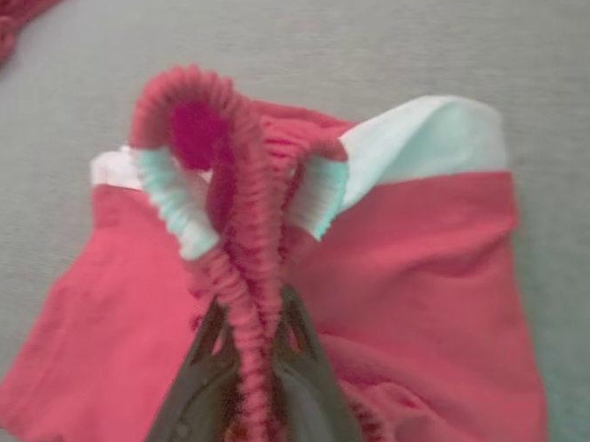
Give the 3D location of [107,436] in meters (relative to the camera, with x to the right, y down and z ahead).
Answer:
(-0.073, 0.084, 0.156)

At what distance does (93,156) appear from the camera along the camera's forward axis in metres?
0.270

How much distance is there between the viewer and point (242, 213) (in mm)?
91

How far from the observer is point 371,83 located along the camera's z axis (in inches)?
8.76

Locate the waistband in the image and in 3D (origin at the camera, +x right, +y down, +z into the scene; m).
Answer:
(250, 264), at (-0.009, 0.009, 0.091)

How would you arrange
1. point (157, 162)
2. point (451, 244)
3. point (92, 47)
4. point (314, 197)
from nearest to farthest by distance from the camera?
point (157, 162)
point (314, 197)
point (451, 244)
point (92, 47)

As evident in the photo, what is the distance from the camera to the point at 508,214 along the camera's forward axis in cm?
15.4

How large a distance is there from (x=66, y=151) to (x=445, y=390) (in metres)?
0.269

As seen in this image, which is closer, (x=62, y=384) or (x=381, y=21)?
(x=62, y=384)

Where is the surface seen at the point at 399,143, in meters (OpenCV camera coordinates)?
(0.033, -0.024, 0.147)

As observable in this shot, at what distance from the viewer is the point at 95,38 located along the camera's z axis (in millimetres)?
353

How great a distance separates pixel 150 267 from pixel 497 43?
0.621 feet

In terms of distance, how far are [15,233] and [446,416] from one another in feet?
0.871

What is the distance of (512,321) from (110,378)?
0.504ft

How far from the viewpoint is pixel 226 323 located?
91 millimetres

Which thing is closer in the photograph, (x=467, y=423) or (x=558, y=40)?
(x=467, y=423)

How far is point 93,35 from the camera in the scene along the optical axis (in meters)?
0.358

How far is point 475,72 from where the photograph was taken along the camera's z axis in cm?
20.6
